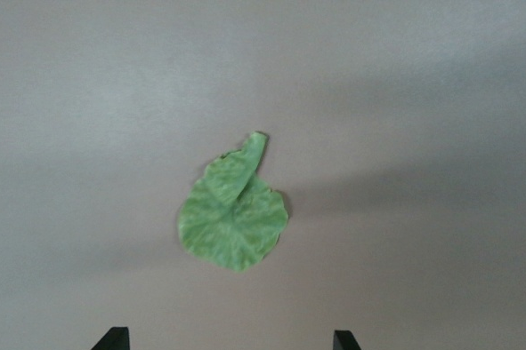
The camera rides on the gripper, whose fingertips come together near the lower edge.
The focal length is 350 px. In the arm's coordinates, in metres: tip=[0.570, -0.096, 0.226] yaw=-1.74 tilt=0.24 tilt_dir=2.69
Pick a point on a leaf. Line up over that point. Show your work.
Leaf: at (231, 219)
Going straight down, the gripper lands at: (257, 213)
Offset right in the picture ≈ -0.026 m
Offset up in the picture ≈ -0.007 m
Picture right, in the arm's axes = (cos(yaw), sin(yaw)) = (cos(-1.74), sin(-1.74)) = (-0.168, -0.986)
Picture up, in the arm's axes = (-sin(yaw), cos(yaw)) = (0.986, -0.168)
Move = offset right * picture right + offset up * picture up = -0.026 * (-0.168, -0.986) + (-0.007) * (0.986, -0.168) = (-0.003, 0.027) m
Target = tip + move = (0.570, -0.096) + (-0.003, 0.027) = (0.567, -0.069) m
Length of the move = sqrt((-0.003)^2 + 0.027^2) = 0.027 m
Lined up before the move (within 0.02 m)? 0.027 >= 0.02, so no
